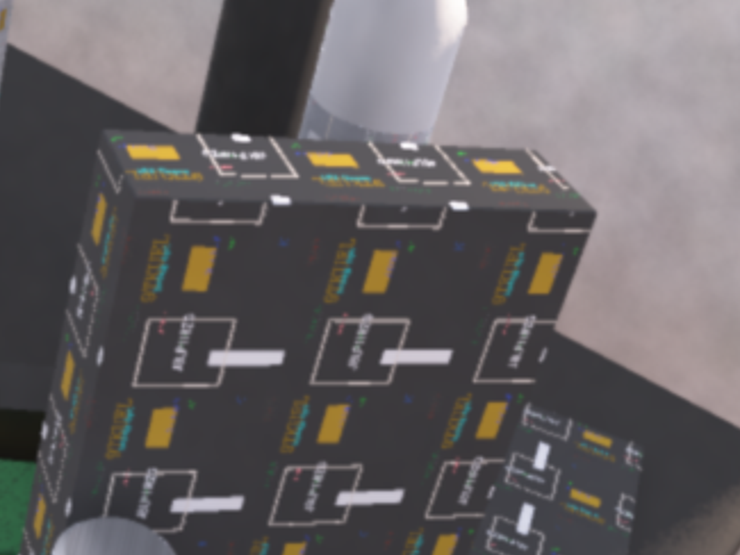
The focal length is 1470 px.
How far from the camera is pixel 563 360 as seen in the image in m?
1.099

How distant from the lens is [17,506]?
771 mm

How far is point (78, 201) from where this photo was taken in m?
1.109

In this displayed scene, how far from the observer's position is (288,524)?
2.254ft

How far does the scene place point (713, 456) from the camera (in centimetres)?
104.4

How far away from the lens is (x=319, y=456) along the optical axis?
0.670 m

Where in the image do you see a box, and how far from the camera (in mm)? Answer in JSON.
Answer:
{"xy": [297, 387], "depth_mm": 641}

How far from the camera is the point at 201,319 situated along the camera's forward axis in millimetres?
600

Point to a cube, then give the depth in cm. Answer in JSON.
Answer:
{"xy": [17, 410], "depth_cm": 81.0}
